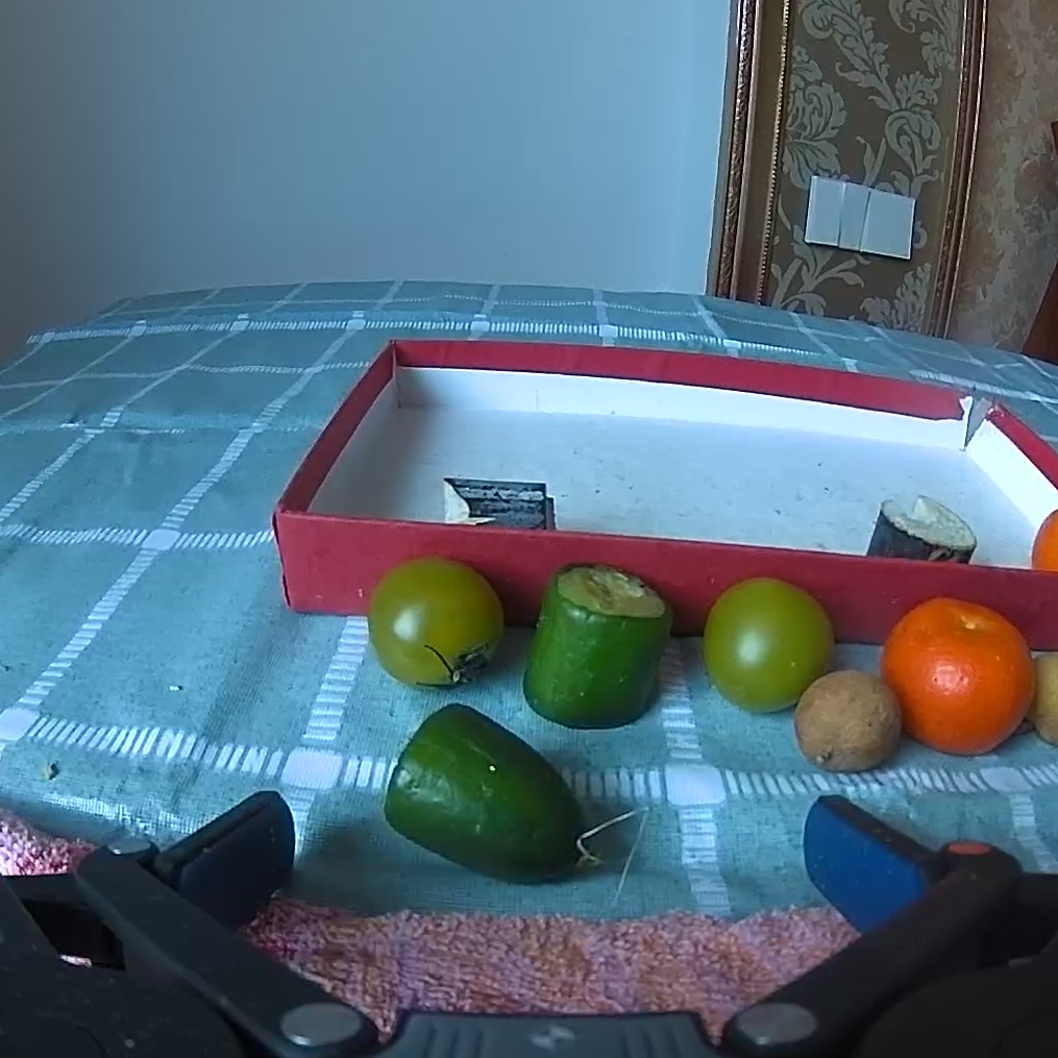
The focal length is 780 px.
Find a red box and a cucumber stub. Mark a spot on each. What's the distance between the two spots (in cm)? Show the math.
Red box: pixel (691, 434), depth ≈ 35.0 cm
Cucumber stub: pixel (605, 626), depth ≈ 18.1 cm
Difference in the image plane ≈ 10.1 cm
Depth difference = 35.0 - 18.1 = 16.9 cm
Straight-line distance = sqrt(difference in the image plane^2 + depth difference^2) = sqrt(10.1^2 + 16.9^2) = 19.7 cm
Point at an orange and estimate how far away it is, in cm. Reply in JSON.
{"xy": [958, 669], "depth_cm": 17.5}
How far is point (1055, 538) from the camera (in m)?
0.243
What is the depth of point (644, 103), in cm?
75.4
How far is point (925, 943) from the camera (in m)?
0.071
